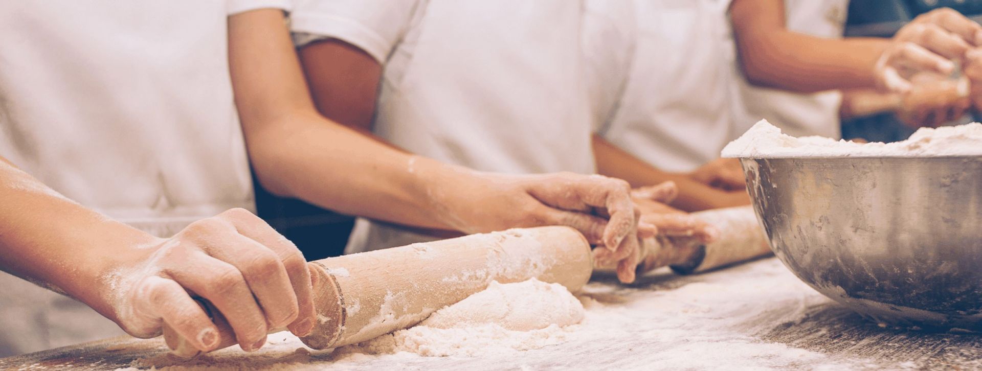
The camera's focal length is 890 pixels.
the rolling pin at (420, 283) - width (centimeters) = 5.5
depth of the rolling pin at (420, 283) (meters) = 0.695
